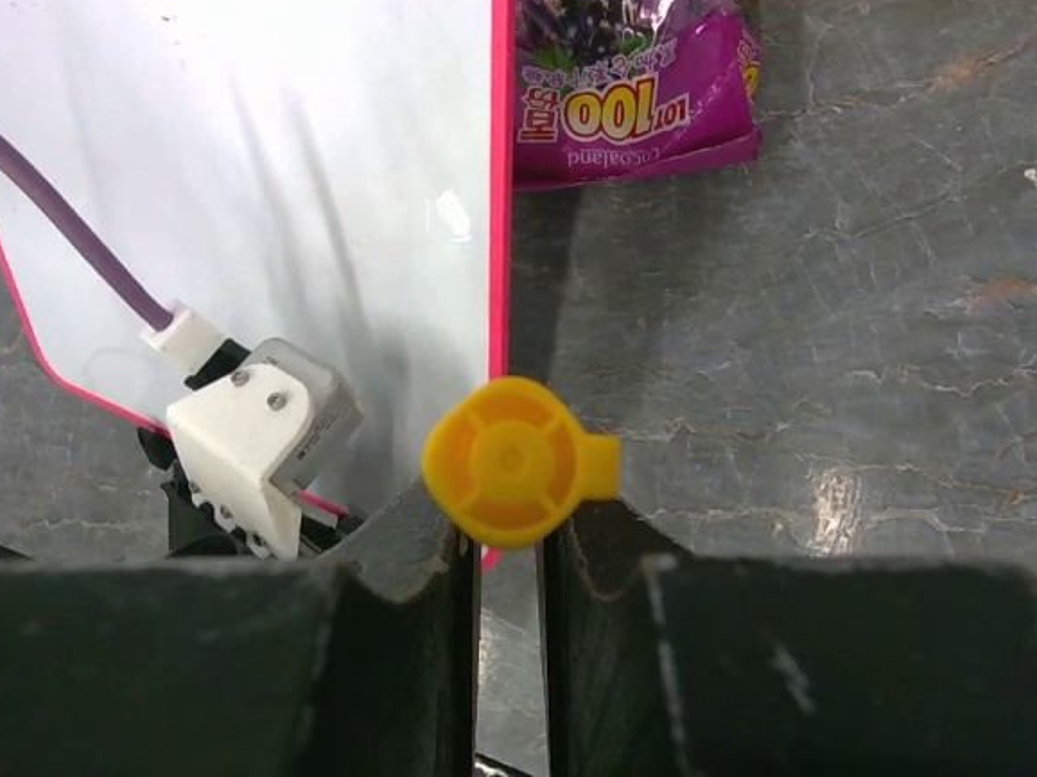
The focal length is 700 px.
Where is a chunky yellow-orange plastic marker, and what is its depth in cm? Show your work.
Location: (512, 462)
Edges: (453, 518), (576, 420)
Size in the image = sqrt((576 - 453)^2 + (518 - 420)^2) = 157 px
Real size: about 1.9 cm
Depth = focal length * real size / size in the image = 700 * 1.9 / 157 = 8.5 cm
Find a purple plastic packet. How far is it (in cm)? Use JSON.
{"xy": [639, 58], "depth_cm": 30.5}
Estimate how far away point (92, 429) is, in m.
0.472
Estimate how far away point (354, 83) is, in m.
0.235
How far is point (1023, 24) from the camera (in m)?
0.305
